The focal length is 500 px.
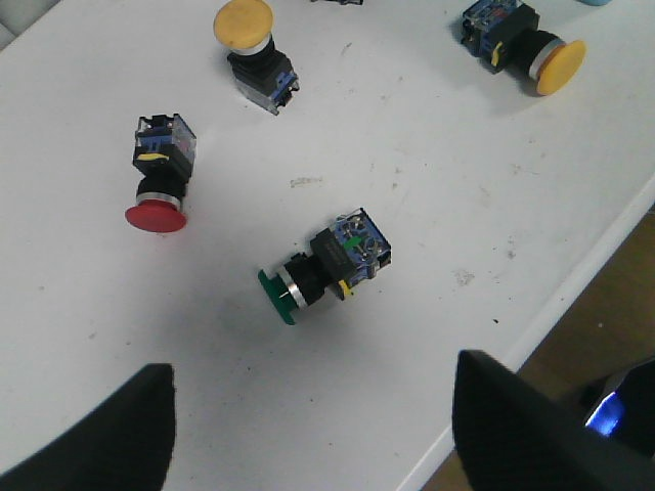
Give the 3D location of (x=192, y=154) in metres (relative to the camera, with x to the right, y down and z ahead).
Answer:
(-0.099, -0.050, 0.367)

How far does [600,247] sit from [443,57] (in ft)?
0.554

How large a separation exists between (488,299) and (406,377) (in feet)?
0.222

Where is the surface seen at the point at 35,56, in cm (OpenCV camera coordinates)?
(-25.3, -14.4, 43.7)

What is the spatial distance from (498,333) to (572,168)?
117mm

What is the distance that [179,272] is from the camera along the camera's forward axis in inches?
13.40

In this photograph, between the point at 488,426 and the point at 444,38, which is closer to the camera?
the point at 488,426

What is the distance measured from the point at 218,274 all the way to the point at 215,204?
5.2cm

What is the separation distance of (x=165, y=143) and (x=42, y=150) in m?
0.131

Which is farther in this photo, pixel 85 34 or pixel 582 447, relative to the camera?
pixel 85 34

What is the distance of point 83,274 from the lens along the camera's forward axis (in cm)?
35.2

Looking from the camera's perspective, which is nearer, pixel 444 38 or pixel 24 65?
pixel 444 38

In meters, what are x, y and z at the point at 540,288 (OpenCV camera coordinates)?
(0.126, 0.039, 0.298)

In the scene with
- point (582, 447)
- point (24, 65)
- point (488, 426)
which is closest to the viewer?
point (582, 447)

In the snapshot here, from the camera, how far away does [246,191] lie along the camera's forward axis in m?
0.355

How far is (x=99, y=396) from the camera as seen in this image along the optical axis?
1.048ft

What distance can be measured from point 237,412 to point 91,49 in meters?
0.325

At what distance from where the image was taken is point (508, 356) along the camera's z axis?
11.32 inches

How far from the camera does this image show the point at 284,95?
0.366 metres

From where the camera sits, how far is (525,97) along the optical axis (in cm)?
34.4

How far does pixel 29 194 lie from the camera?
1.265ft

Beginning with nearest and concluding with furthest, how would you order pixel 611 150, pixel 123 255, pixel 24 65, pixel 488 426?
pixel 488 426 → pixel 611 150 → pixel 123 255 → pixel 24 65

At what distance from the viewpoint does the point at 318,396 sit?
0.297m
